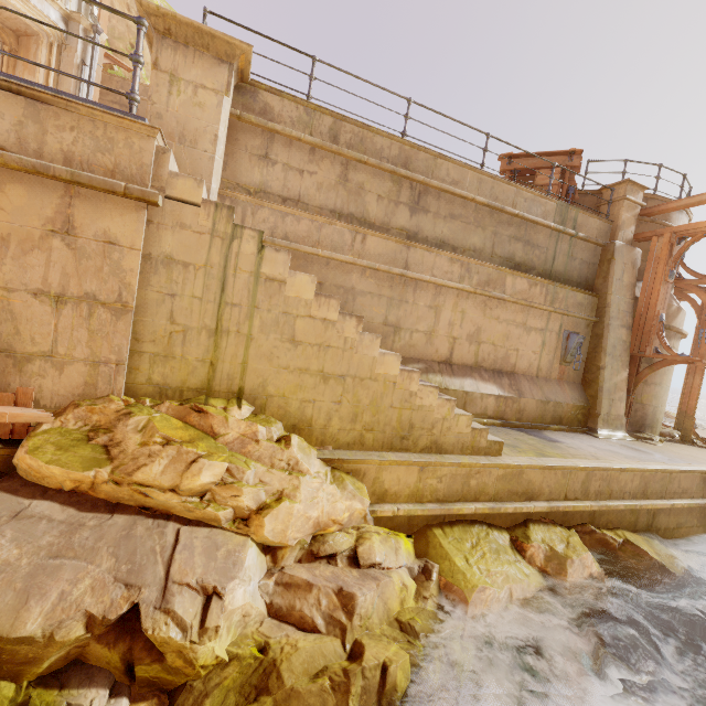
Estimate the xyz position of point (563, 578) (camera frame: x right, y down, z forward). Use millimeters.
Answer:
(3151, 3383, 5293)

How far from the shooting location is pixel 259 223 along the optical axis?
6633 millimetres

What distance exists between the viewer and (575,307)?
9.54 meters

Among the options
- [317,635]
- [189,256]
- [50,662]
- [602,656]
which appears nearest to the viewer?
[50,662]

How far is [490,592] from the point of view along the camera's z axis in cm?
450

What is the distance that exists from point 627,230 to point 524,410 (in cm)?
605

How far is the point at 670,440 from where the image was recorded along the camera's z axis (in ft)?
35.0

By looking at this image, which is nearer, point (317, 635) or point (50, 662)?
point (50, 662)

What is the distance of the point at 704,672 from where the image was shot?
520cm

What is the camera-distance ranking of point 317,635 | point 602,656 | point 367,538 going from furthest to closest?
point 602,656 → point 367,538 → point 317,635

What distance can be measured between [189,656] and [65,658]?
90 centimetres

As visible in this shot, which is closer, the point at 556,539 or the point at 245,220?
the point at 556,539

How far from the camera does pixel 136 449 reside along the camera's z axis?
3.53m

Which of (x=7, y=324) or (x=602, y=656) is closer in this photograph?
(x=7, y=324)

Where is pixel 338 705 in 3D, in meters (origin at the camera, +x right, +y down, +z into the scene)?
(-0.12, 2.94, 2.94)

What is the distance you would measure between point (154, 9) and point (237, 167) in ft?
7.37

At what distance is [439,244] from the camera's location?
817 cm

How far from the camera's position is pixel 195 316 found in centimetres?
403

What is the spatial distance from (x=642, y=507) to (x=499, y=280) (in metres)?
5.43

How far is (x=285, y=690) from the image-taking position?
116 inches

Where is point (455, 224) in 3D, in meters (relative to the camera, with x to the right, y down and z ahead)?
(2.38, -3.00, 8.25)

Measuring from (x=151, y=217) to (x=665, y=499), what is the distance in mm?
10127

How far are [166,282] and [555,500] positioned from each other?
22.4 ft
